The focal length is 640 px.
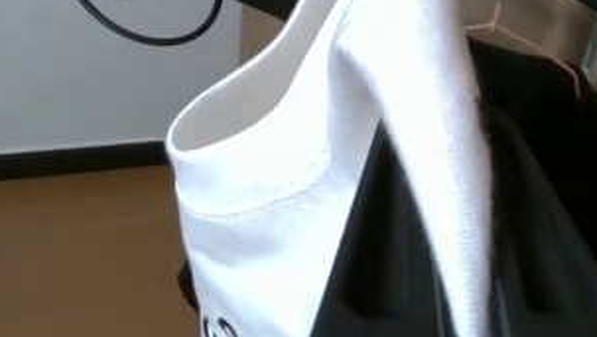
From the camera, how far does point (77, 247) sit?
1.76 metres

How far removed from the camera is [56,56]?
1.86 m

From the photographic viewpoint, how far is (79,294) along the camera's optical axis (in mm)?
1628

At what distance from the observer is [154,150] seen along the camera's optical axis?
2.05 meters

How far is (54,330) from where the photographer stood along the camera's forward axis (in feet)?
5.03

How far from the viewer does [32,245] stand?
68.96 inches

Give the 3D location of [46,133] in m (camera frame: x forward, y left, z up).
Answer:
(1.971, 0.718, 0.106)

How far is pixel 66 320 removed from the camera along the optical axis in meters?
1.56

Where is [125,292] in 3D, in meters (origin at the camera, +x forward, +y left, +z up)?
(1.645, 0.411, -0.303)

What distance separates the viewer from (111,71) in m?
1.93

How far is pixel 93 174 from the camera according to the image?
2.02 m

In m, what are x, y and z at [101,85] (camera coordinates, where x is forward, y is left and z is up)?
(1.941, 0.557, 0.242)
